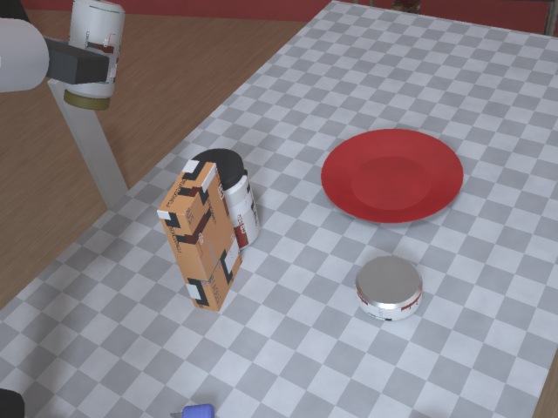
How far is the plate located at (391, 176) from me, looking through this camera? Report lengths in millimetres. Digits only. 933
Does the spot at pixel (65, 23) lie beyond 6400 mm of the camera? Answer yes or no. No.
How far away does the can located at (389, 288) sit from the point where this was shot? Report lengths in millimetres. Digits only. 746
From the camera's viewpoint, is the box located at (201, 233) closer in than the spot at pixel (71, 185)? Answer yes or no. Yes.
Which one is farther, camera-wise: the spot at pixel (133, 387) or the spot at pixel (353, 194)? spot at pixel (353, 194)
